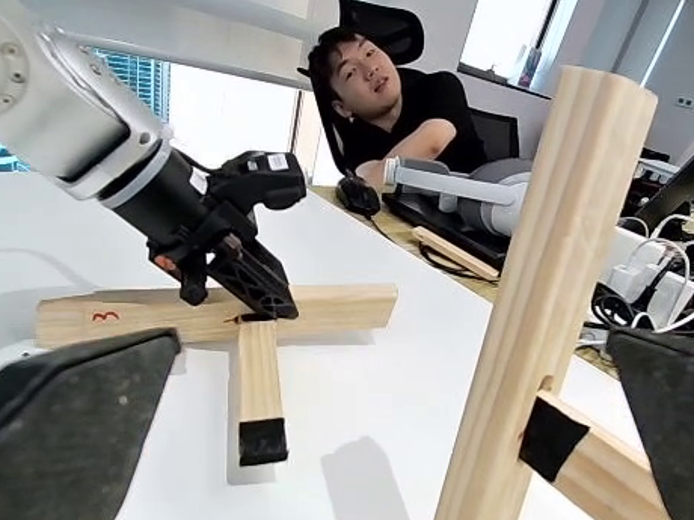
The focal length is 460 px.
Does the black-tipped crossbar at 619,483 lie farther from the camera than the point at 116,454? yep
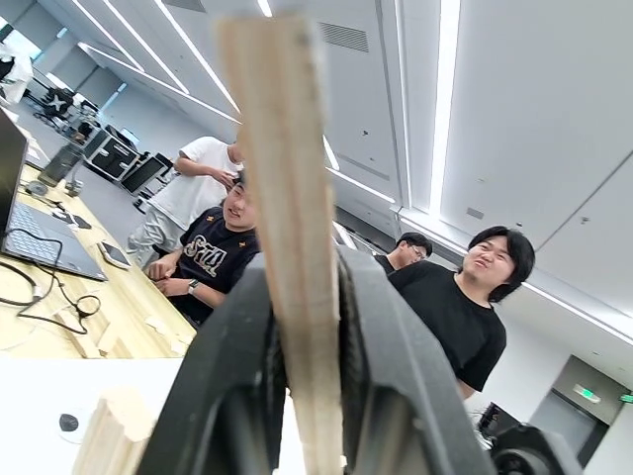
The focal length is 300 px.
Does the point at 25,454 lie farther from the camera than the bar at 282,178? yep
